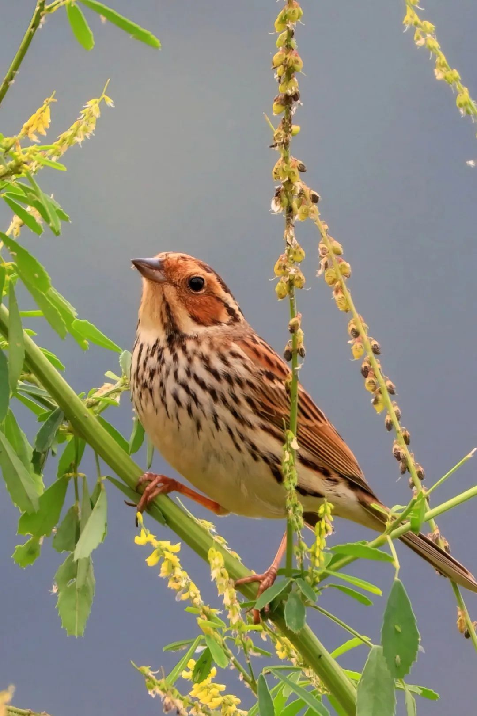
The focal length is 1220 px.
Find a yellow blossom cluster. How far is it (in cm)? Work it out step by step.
Pixel: (169, 565)
Endpoints: (137, 513), (198, 606)
Size in the image = √((198 - 137)² + (606 - 513)²) = 111 px
Actual size ≈ 2.8 cm
Distance = focal length · actual size / size in the image = 1220 · 2.8 / 111 = 30.8 cm
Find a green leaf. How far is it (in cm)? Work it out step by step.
Pixel: (14, 340)
Endpoints: (10, 281), (16, 389)
Size in the image = √((16 - 10)² + (389 - 281)²) = 108 px
Actual size ≈ 2.9 cm
Distance = focal length · actual size / size in the image = 1220 · 2.9 / 108 = 32.8 cm
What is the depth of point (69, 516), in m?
0.363
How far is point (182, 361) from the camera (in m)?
0.438
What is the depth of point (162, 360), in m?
0.439
